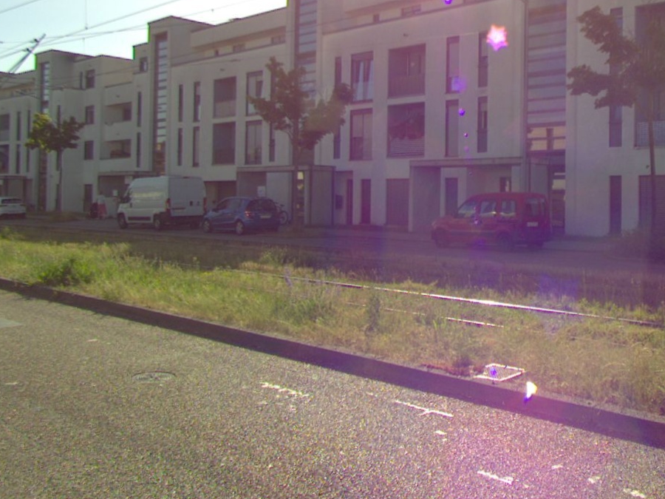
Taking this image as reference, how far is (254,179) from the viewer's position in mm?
40111

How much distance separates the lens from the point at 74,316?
9626 millimetres

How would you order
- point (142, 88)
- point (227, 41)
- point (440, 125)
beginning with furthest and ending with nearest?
point (142, 88)
point (227, 41)
point (440, 125)

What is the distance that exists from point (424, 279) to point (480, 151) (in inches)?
728

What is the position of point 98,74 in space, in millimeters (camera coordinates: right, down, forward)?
(-18301, -13713, 62123)

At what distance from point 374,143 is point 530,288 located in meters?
25.2

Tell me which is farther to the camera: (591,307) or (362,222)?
(362,222)

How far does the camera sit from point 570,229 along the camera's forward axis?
27722 mm

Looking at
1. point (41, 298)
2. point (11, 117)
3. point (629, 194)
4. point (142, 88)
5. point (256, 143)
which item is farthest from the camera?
point (11, 117)

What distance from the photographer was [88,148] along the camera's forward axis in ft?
210

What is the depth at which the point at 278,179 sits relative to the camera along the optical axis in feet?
138

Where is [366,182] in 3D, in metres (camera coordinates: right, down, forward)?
(1.73, -3.20, 36.83)

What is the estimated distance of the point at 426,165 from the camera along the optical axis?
29289mm

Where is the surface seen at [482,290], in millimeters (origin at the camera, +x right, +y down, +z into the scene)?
(2502, 678, 12129)

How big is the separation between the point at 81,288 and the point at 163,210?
81.7ft

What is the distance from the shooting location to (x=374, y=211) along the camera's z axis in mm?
36326

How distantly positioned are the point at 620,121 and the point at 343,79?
16.0 metres

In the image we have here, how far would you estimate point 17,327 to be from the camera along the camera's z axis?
29.2 feet

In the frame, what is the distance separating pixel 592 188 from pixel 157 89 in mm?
35326

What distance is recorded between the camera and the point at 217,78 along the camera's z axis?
4670cm

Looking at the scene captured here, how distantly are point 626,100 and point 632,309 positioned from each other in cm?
1076

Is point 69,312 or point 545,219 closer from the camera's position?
point 69,312

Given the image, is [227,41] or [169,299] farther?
[227,41]
